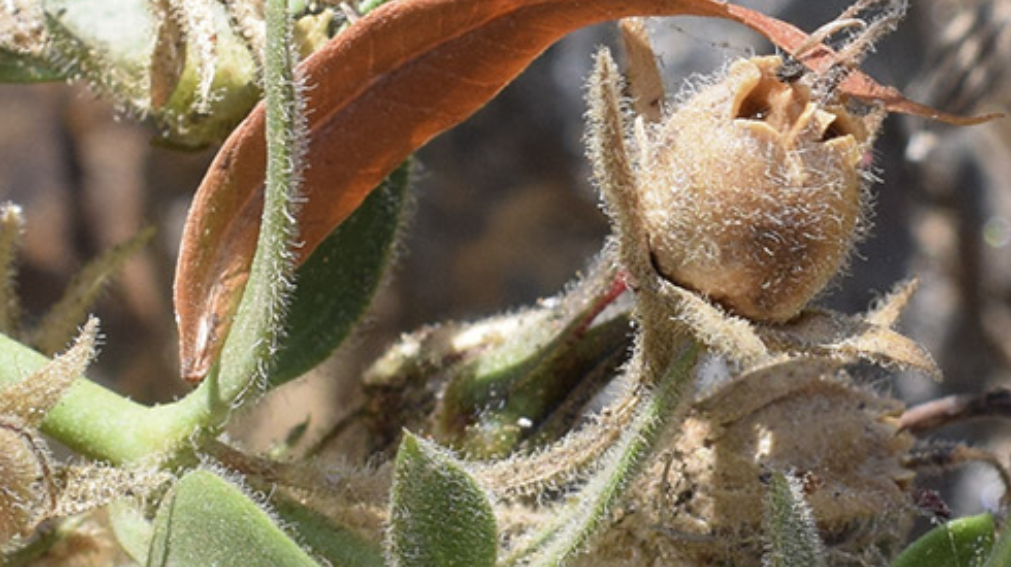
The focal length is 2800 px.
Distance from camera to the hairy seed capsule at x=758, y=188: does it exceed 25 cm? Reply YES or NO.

NO.

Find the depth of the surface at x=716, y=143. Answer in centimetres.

12.0

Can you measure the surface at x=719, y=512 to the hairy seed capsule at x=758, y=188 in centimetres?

1.9

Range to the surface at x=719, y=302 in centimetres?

12.2

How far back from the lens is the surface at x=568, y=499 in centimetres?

12.9

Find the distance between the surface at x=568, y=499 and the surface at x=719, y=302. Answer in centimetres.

1.3

